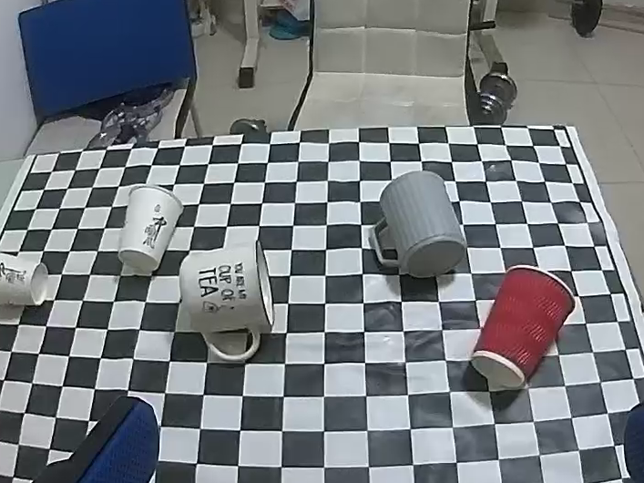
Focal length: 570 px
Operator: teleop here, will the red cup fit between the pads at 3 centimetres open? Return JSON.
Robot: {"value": false}
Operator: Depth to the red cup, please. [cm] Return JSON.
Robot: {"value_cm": 58.1}
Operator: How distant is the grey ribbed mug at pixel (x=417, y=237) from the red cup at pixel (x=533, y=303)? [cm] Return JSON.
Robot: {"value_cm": 14.8}
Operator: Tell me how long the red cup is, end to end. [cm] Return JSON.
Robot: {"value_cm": 13.8}
